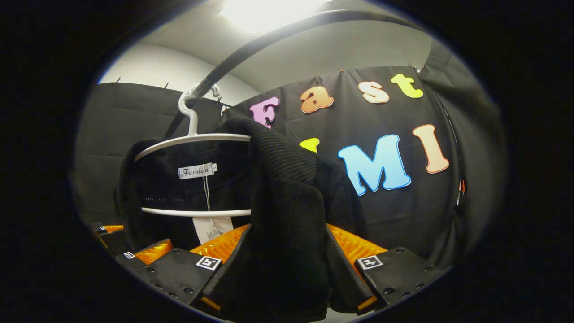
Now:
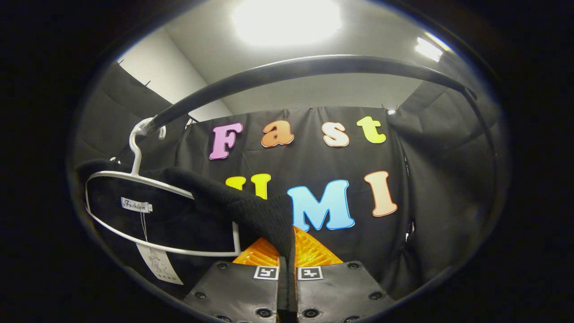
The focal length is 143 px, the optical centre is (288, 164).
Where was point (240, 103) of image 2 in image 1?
[267, 84]
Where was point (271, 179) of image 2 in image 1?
[320, 142]
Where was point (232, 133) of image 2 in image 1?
[270, 107]
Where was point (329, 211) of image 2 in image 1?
[384, 169]
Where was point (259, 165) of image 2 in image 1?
[304, 131]
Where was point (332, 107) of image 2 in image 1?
[362, 69]
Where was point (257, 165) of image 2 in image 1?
[302, 132]
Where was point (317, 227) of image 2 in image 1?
[374, 188]
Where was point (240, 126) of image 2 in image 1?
[276, 99]
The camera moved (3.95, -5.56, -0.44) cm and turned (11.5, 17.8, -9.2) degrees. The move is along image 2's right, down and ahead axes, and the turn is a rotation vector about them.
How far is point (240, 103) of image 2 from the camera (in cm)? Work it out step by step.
In image 1: (267, 84)
Lens distortion: too large to triangulate
Estimated depth ≈ 239.1 cm
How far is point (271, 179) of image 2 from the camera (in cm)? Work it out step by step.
In image 1: (320, 142)
Lens distortion: small
Without the rotation = (320, 142) rotated by (-11.5, -17.8, 9.2) degrees = (276, 173)
Disparity in y = 173 - 179 = -6 px, too small to triangulate
Estimated depth ≈ 79.8 cm
